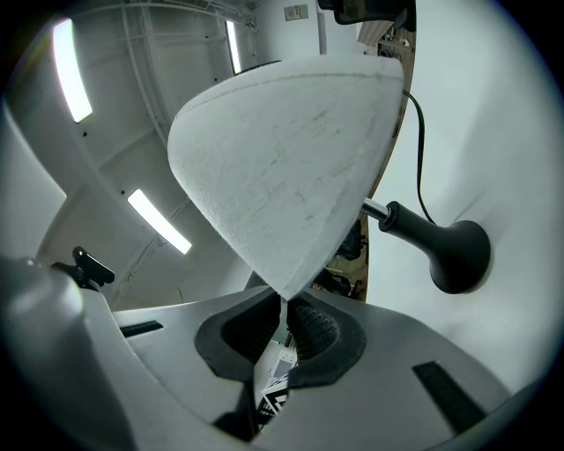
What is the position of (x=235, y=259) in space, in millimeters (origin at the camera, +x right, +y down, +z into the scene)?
(-1185, 938, 3094)

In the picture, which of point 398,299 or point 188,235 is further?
point 188,235

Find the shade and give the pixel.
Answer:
[282,168]

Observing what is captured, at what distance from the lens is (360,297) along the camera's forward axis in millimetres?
1781

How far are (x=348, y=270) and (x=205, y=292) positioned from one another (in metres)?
3.429

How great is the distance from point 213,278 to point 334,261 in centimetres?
372.3

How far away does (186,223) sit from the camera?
2.488 m

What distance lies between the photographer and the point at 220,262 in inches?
119.77

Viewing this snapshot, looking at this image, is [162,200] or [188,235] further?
[188,235]

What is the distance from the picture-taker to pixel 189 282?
2664 mm

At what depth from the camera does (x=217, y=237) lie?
3.467 m

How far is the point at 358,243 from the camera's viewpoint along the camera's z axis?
1.712 metres

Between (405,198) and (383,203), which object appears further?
(383,203)

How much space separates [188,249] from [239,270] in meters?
1.370

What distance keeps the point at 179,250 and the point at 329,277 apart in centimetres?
233.4

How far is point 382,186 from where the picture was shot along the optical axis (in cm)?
45.1

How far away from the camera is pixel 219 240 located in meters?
3.398

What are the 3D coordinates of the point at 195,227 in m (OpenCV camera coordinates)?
(-2.055, 0.148, 2.745)
